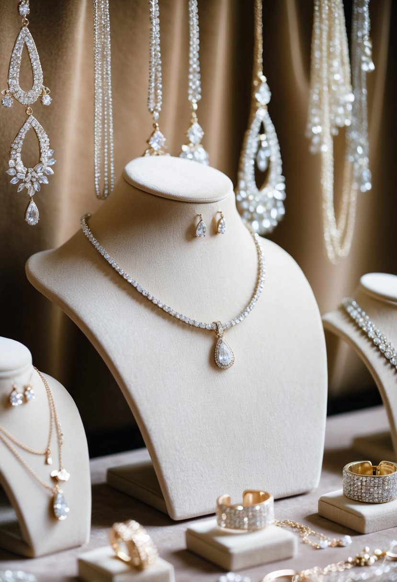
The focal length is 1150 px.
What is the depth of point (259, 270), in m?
0.794
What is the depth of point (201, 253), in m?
0.755
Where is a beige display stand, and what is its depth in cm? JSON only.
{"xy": [177, 354], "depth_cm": 73.2}
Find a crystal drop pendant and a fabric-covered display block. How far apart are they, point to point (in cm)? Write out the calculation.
Crystal drop pendant: pixel (16, 69), depth ≈ 72.4 cm
Fabric-covered display block: pixel (240, 545), depth ≈ 65.8 cm
Gap across the image ≈ 31.8 cm
Depth gap = 72.4 − 65.8 = 6.6 cm
Distance = √(gap across the image² + depth gap²) = √(31.8² + 6.6²) = 32.5 cm
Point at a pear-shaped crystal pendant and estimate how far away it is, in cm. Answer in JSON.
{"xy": [265, 156], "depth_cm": 88.8}
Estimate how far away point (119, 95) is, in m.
0.837
